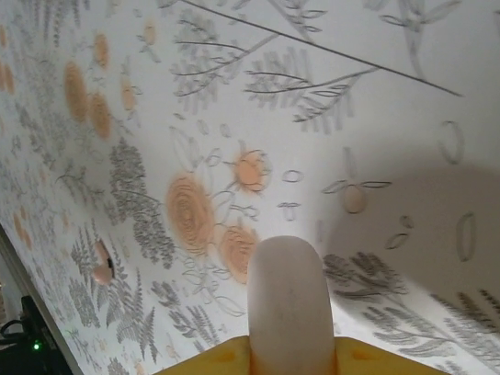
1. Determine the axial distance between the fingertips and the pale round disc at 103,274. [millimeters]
153
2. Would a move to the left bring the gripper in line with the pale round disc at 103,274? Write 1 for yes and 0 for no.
1
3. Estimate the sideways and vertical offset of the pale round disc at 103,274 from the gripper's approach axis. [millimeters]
left: 137, then down: 77
